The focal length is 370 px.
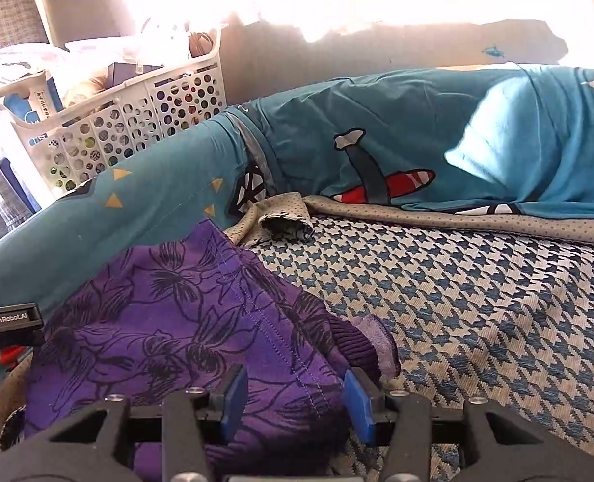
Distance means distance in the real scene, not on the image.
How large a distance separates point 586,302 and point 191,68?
2.046 ft

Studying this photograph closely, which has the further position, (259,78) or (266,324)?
(259,78)

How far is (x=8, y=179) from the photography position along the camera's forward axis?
2.141ft

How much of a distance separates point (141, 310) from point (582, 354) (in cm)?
34.7

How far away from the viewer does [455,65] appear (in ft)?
1.31

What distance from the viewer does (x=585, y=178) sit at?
0.995ft

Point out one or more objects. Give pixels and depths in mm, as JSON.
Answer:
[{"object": "houndstooth cover", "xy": [513, 321], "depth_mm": 241}]

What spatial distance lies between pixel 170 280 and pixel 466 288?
257 mm

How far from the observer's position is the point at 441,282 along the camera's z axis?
1.040 feet

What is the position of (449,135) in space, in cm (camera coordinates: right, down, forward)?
(18.1, -13.2, 40.3)

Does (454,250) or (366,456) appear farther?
(454,250)

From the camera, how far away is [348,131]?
48.2 cm

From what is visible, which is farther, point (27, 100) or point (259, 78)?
point (259, 78)

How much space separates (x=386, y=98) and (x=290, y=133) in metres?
0.16

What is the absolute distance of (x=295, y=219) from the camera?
448 millimetres

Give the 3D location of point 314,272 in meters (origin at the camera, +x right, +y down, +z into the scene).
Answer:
(0.018, 0.033, 0.382)

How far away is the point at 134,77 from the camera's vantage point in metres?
0.48

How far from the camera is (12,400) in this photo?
275mm
